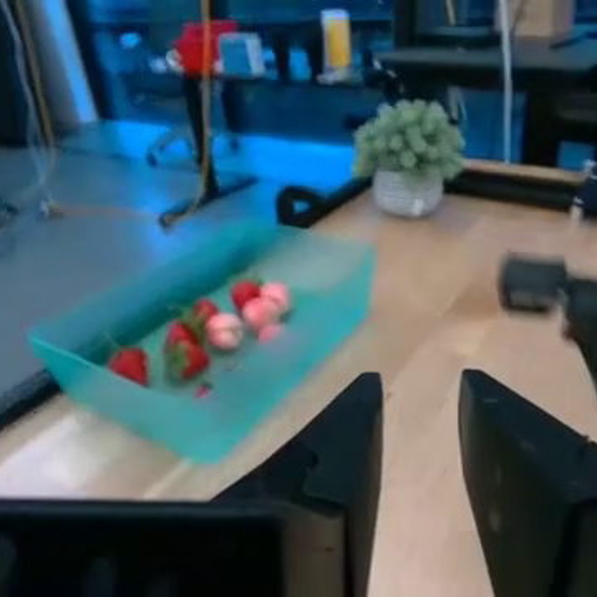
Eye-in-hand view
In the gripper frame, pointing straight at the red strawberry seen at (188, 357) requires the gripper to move down.
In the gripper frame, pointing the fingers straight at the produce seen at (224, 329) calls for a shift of 13.0 cm to the left and 13.2 cm down.
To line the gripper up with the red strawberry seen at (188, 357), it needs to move 15.2 cm to the left.
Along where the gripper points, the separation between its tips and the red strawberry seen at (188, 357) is 31.1 cm.
